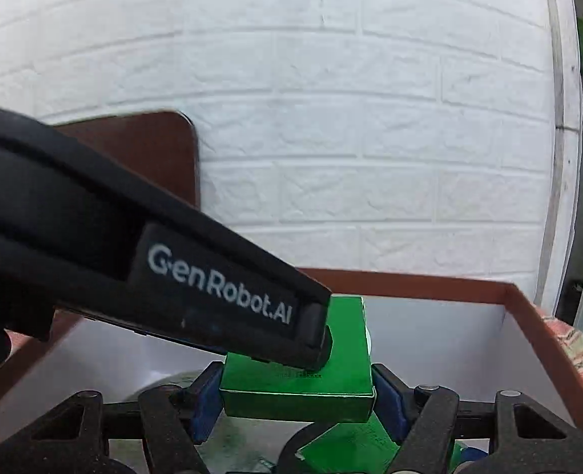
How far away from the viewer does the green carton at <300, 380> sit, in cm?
10.8 cm.

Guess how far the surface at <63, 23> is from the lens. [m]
0.332 m.

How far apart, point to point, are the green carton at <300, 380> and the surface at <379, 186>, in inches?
13.7 in.

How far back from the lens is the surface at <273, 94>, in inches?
15.2 in.

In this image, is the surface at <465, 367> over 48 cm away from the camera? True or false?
False.

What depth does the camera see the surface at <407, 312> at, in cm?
23.7 cm.

